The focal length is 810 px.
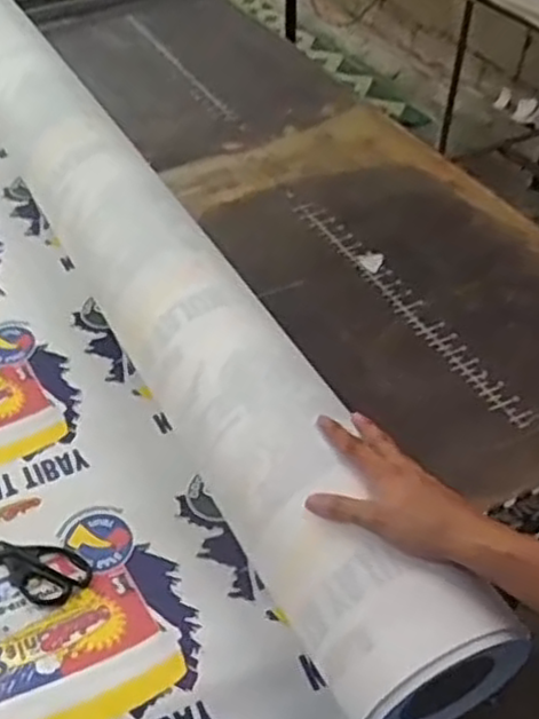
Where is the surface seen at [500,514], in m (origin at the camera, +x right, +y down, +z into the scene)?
(0.235, 0.163, 0.868)

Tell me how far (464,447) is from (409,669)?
38.6cm

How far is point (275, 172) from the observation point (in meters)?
1.401

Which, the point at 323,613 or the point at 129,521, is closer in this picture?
the point at 323,613

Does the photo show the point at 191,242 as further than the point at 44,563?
Yes

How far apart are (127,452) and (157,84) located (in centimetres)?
98.4

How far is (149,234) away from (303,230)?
1.311 ft

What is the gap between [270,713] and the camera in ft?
2.398

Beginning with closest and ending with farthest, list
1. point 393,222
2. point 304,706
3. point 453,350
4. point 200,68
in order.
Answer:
point 304,706, point 453,350, point 393,222, point 200,68

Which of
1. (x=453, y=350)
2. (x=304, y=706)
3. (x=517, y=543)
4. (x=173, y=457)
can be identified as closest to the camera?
(x=517, y=543)

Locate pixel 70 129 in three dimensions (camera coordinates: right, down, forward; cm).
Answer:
(-29.4, -33.4, 117.8)

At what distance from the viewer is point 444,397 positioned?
1019 millimetres

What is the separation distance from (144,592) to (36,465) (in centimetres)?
22.4

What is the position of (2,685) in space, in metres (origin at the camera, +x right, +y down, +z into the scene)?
(-0.253, 0.310, 0.724)

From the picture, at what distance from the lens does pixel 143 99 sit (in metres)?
1.658

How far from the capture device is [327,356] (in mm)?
1035

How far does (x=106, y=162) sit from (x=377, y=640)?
2.338 feet

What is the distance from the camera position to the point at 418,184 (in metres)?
1.374

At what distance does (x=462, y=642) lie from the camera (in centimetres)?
61.6

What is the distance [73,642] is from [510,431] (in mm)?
558

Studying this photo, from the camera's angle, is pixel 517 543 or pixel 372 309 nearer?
pixel 517 543

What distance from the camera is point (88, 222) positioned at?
0.975 meters

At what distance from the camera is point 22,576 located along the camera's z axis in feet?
2.677
